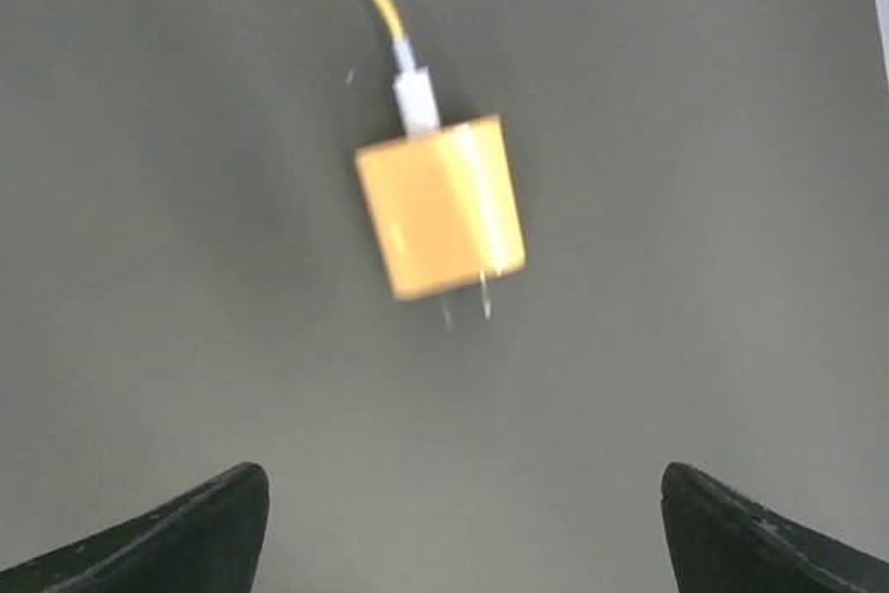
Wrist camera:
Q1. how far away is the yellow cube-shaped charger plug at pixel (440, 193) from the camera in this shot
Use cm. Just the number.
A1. 18.9

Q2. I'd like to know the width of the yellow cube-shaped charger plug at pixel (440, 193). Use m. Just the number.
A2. 0.041

